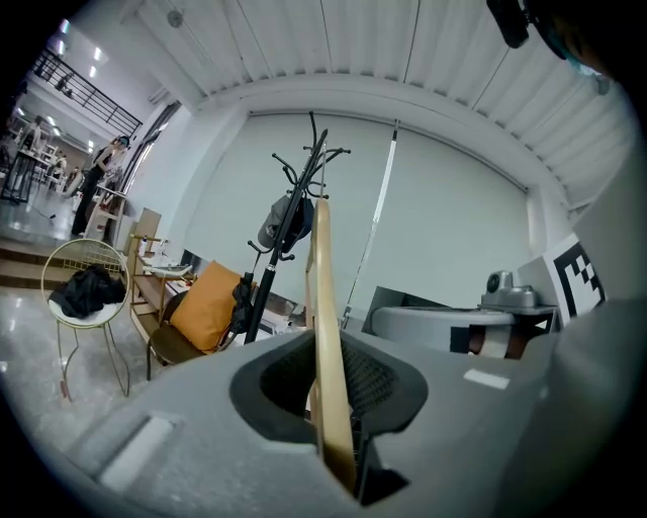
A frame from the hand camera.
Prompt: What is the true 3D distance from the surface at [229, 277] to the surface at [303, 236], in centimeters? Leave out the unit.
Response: 62.5

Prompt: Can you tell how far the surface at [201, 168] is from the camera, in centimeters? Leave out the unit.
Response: 122.5

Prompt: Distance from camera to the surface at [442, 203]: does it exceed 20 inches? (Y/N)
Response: Y

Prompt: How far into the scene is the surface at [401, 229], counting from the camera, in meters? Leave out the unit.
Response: 1.033

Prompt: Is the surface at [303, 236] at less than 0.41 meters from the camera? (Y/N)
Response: N

